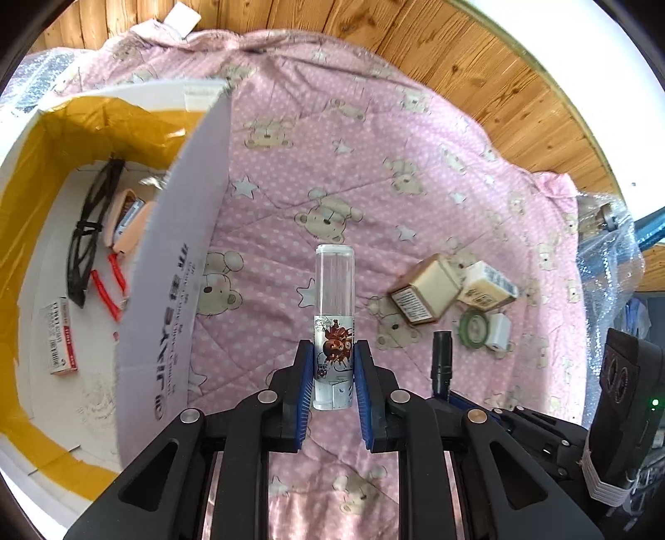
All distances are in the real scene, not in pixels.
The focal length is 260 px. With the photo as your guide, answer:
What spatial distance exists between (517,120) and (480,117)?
81mm

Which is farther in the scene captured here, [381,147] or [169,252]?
[381,147]

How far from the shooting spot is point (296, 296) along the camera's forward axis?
0.220m

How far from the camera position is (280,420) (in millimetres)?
72

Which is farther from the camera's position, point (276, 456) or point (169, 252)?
point (276, 456)

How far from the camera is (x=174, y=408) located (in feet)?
0.434

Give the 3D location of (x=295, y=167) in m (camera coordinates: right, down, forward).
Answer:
(-0.040, -0.121, 0.252)

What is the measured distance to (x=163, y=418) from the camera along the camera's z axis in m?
0.110

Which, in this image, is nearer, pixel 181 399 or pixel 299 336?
pixel 181 399

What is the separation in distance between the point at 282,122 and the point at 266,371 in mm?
275

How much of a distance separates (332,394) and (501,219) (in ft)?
1.300

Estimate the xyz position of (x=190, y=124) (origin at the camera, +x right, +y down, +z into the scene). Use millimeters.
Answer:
(-109, -120, 146)

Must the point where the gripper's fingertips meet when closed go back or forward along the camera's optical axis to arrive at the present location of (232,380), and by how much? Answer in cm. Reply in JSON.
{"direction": "forward", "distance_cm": 5.7}

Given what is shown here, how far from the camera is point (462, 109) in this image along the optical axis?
342 millimetres

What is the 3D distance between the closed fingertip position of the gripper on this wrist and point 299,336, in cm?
8.7

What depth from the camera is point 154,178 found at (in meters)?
0.196

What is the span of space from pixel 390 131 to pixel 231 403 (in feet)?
1.199

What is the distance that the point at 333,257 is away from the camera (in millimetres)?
126

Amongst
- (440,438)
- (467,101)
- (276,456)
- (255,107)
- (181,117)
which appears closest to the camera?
(440,438)

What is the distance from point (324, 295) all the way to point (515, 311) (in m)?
0.333

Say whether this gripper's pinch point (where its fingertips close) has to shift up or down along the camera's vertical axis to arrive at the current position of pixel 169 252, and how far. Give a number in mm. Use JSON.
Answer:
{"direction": "up", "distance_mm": 49}

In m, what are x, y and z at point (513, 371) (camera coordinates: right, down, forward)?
(0.257, 0.128, 0.279)

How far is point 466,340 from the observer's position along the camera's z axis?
0.855 ft

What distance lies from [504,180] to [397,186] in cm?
27.5

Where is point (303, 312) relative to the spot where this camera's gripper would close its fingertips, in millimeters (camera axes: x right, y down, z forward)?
(-25, -8, 88)

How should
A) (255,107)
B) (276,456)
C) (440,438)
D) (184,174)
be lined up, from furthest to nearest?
(255,107), (276,456), (184,174), (440,438)

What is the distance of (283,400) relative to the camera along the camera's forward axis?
0.077m
